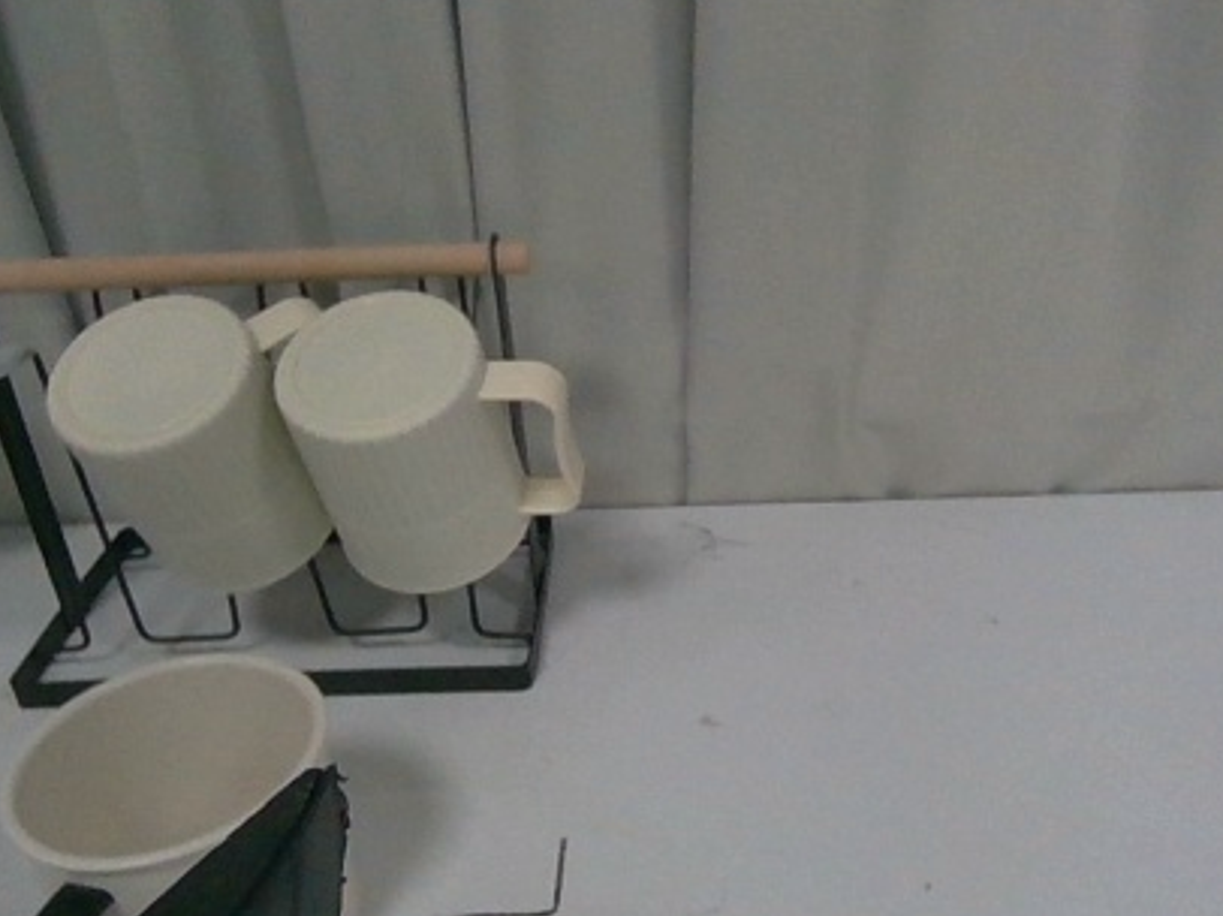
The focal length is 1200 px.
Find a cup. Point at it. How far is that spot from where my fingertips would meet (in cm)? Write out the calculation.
Where the fingertips would meet: pixel (782, 775), depth ≈ 10.0 cm
Cup: pixel (161, 393), depth ≈ 41.5 cm
Forward = object depth − fingertip depth = 41.5 − 10.0 = 31.5 cm
Right of the fingertips ≈ -19.1 cm
Down from the fingertips ≈ -6.2 cm
Distance = √(forward² + right² + down²) = √(31.5² + (-19.1)² + (-6.2)²) = 37.4 cm
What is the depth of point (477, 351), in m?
0.427
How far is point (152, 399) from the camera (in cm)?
41.3
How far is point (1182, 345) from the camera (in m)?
0.571
